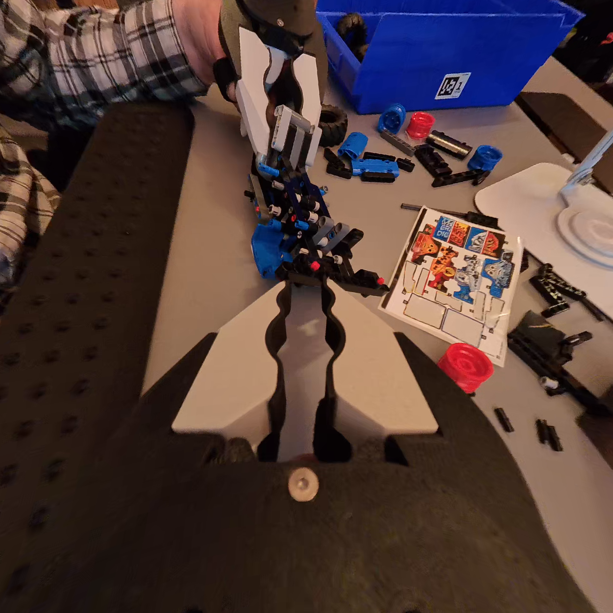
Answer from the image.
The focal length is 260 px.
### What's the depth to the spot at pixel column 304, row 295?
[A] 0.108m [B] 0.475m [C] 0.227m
[C]

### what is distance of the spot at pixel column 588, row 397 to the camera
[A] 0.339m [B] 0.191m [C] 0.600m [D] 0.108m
[B]

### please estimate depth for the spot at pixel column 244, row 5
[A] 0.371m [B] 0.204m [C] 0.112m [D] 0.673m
[B]

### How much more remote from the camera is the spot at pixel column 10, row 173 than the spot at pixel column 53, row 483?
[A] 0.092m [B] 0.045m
[A]

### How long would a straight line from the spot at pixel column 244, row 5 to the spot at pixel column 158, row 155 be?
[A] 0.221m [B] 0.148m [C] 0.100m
[B]

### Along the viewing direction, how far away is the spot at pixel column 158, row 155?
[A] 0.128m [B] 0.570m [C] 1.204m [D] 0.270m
[D]

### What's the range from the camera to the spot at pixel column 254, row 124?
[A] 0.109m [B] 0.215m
[B]

